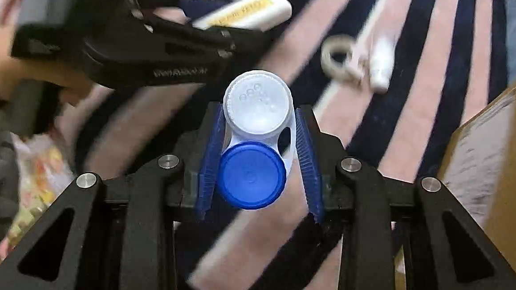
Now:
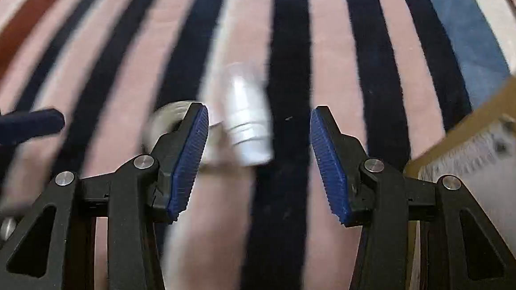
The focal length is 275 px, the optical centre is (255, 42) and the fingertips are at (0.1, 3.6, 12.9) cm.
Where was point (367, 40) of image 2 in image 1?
[458, 53]
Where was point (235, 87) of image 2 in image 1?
[378, 43]
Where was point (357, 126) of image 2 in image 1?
[436, 98]
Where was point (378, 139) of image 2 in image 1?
[443, 113]
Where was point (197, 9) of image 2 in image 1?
out of view
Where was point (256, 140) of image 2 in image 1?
[382, 76]
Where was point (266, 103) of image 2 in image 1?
[392, 59]
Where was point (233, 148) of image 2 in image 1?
[370, 75]
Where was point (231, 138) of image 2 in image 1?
[370, 69]
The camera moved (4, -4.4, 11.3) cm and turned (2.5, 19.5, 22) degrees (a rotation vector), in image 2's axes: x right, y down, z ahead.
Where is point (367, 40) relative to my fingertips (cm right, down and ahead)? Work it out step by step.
In image 1: (458, 53)
Lens distortion: too large to triangulate
Depth ≈ 20.1 cm
Right of the camera ≈ 8.7 cm
Down from the camera ≈ -0.2 cm
From the fingertips = (right, down, depth) − fingertips = (8.7, -0.2, 20.1) − (0.1, 3.6, 12.9) = (8.6, -3.8, 7.2) cm
Between the fingers? no
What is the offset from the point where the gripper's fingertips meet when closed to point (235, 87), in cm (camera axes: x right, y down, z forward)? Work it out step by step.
In image 1: (378, 43)
Lens distortion: too large to triangulate
Depth ≈ 15.9 cm
Right of the camera = (x − centre x) × depth / focal length = (235 − 255) × 15.9 / 275 = -1.2 cm
Down from the camera = (y − centre y) × depth / focal length = (87 − 42) × 15.9 / 275 = 2.6 cm
From the fingertips = (right, down, depth) − fingertips = (-1.2, 2.6, 15.9) − (0.1, 3.6, 12.9) = (-1.3, -1.0, 3.0) cm
Between the fingers? no
